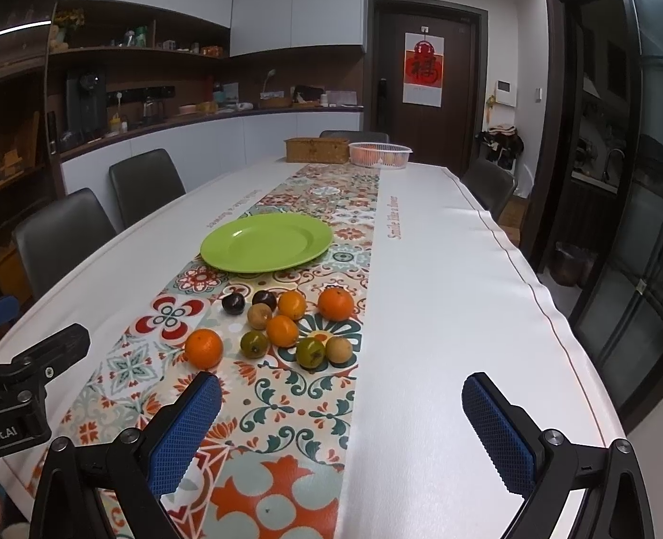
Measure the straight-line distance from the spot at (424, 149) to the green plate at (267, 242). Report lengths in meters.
2.29 m
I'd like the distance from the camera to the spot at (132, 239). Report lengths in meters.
0.55 m
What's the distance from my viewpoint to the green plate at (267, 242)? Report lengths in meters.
0.49 m
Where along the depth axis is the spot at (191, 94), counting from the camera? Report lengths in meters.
1.85 m
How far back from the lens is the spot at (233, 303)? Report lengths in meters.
0.33 m
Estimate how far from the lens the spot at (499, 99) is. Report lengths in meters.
1.80 m
